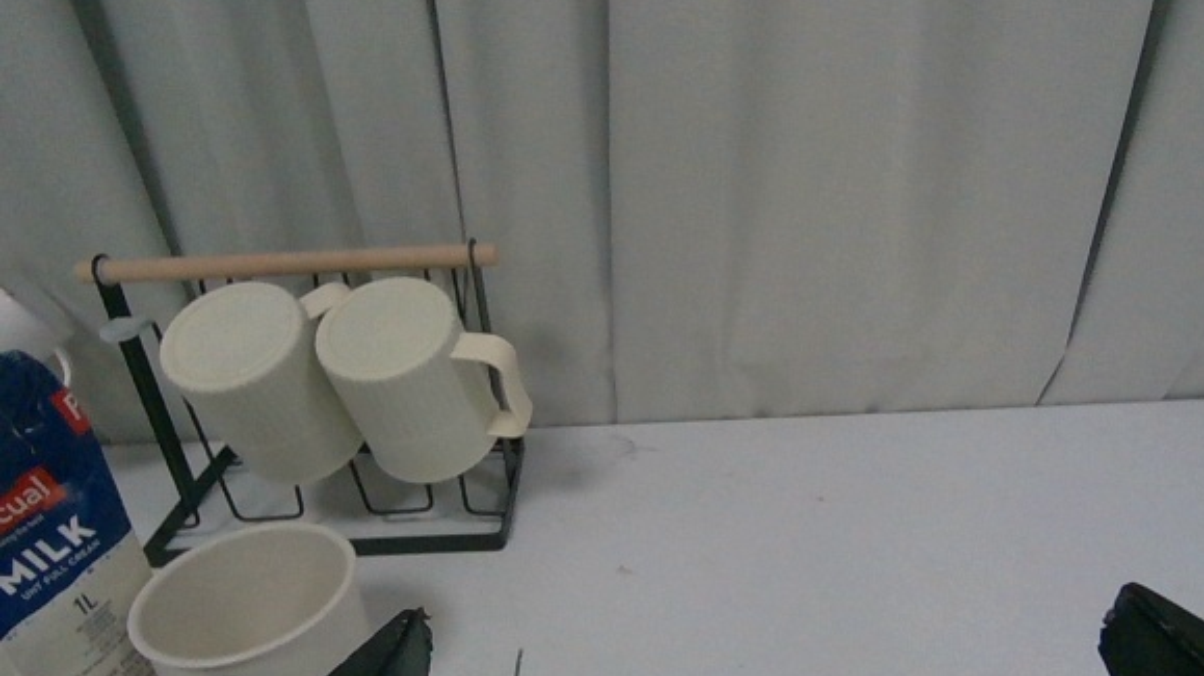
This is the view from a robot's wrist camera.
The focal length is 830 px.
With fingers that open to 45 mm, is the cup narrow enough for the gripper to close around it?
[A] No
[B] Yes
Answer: A
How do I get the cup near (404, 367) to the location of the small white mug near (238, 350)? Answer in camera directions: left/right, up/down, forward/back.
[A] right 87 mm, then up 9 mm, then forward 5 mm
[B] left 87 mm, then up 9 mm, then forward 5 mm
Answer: B
